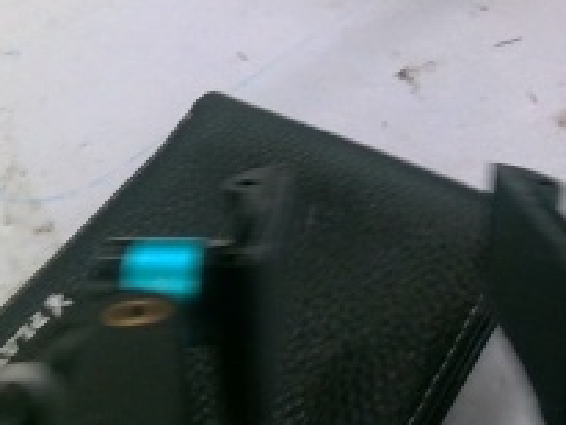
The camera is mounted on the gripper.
Depth-wise, the spot at [258, 318] or the wallet at [360, 293]: which comes first? Answer in JSON. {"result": "spot at [258, 318]"}
Based on this photo, what's the distance between the wallet at [360, 293] and the spot at [561, 230] (inches)? Answer in JSON. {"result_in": 1.8}
Can you tell how far the spot at [517, 122] is from the camera (inches)? Answer in JSON. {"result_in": 6.4}
how far the spot at [111, 15] from the spot at [172, 172]
(Unit: inches) Answer in JSON. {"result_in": 4.6}
Which lies at a shorter distance from the camera: the spot at [172, 172] or the spot at [561, 230]? Answer in JSON. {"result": "spot at [561, 230]"}
Compute the depth of the spot at [274, 205] in camera coordinates. (Unit: inches) Answer in JSON. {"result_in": 3.7}
